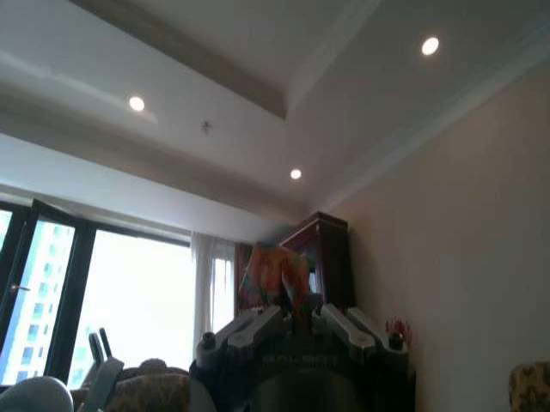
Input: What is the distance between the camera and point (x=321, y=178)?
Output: around 3.234 m
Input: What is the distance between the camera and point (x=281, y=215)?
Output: around 3.497 m
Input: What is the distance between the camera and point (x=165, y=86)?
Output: around 2.203 m
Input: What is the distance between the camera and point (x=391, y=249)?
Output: around 2.530 m
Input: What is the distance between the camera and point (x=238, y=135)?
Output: around 2.665 m
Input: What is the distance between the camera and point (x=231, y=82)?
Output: around 2.251 m
